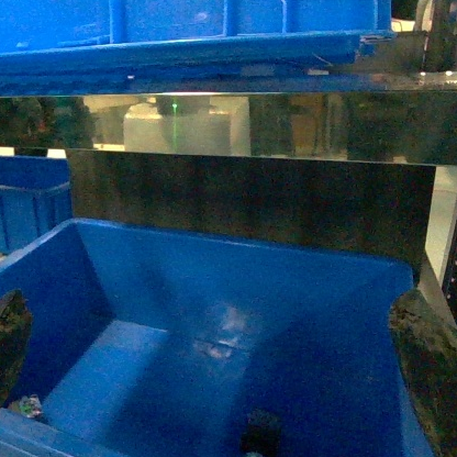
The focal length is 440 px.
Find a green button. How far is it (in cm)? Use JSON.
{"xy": [259, 431], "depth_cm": 45.5}
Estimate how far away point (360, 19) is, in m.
0.20
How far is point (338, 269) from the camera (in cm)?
51.8
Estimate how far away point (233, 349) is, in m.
0.61
